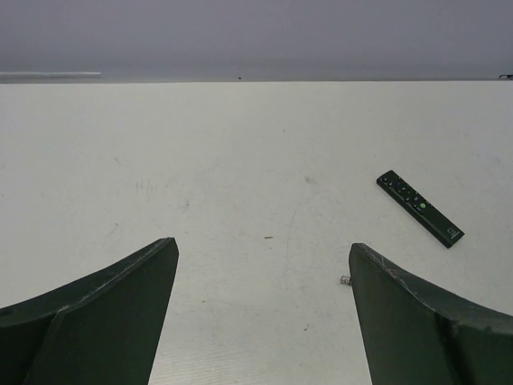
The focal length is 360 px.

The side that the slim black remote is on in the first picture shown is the right.
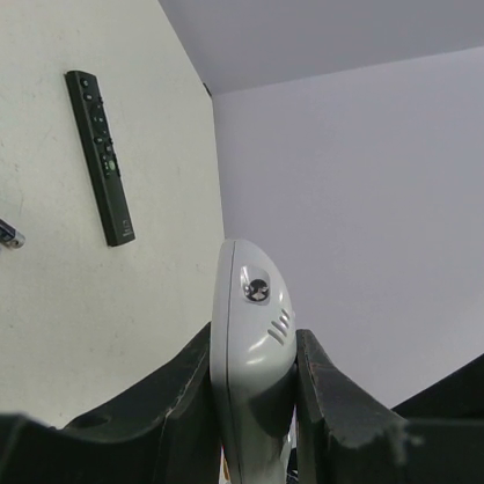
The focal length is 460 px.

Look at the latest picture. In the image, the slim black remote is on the left.
